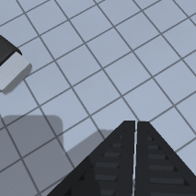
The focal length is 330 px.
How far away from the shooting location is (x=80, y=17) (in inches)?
8.22

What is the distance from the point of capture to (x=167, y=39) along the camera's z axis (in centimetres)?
19.5

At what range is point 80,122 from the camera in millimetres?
183

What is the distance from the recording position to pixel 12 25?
0.21m

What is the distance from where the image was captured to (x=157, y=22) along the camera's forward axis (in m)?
0.20

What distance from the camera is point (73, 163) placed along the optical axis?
175 millimetres

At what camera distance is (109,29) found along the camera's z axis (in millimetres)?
203
